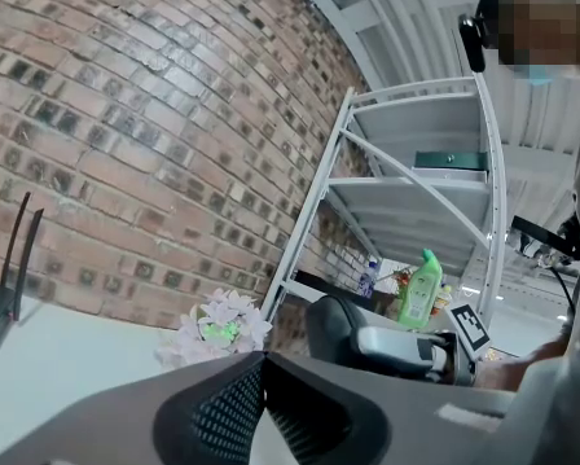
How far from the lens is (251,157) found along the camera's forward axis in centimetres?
58.4

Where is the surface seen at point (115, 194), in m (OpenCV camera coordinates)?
(-0.378, -0.095, 0.332)

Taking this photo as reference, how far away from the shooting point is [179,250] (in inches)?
17.83

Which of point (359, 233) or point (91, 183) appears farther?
point (359, 233)

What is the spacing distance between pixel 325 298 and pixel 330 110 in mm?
917

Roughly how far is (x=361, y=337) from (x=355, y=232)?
100.1cm

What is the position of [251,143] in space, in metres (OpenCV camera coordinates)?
(-0.112, -0.278, 0.576)

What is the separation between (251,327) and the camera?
318mm

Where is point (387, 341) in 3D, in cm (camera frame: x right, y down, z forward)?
(8.1, 8.5, 13.8)

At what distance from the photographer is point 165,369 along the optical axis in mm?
282

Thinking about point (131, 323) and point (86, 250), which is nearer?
point (86, 250)

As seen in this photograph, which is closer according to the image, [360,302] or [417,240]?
[360,302]

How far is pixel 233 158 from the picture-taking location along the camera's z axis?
1.767 feet

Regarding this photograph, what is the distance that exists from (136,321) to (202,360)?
0.921ft

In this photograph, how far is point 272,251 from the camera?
0.69 meters

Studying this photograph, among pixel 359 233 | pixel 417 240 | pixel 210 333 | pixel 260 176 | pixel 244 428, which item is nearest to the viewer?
pixel 244 428

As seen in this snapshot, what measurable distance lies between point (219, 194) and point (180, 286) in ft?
0.91

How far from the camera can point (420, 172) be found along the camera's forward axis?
598 millimetres

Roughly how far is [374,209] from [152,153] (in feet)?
2.68

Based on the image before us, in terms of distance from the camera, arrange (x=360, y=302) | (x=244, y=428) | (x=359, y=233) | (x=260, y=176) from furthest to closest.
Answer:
1. (x=359, y=233)
2. (x=260, y=176)
3. (x=360, y=302)
4. (x=244, y=428)

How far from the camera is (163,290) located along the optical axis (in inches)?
16.84

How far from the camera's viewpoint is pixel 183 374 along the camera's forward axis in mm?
62

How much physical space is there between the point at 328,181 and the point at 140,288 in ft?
2.37
